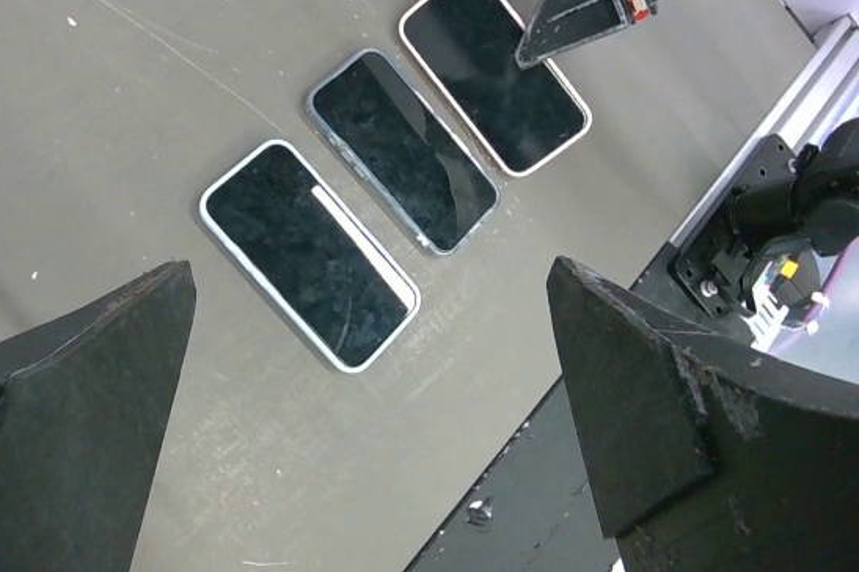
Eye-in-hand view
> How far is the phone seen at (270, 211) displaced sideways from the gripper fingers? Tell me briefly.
Should be 2.5 inches left.
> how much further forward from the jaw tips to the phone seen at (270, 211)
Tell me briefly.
Around 6.5 inches to go.
